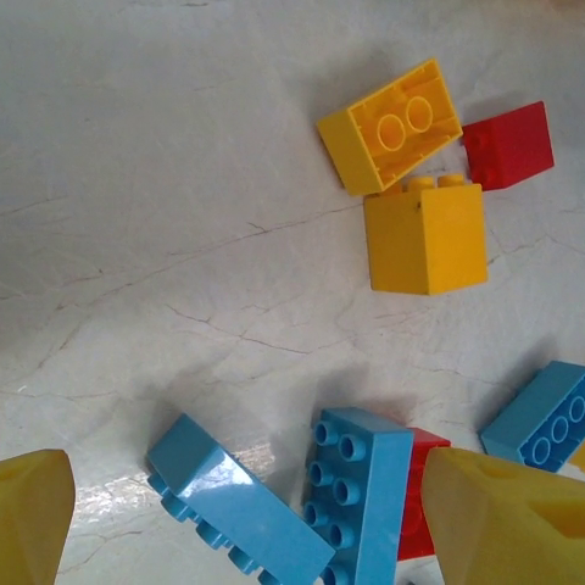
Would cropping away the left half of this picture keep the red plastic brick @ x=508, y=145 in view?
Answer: Yes
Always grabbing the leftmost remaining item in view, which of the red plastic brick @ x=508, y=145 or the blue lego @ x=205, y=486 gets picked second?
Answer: The red plastic brick
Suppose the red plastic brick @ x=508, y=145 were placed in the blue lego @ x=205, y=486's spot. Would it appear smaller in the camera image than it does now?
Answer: No
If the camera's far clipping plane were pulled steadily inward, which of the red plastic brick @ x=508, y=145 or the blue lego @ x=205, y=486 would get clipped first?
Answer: The red plastic brick
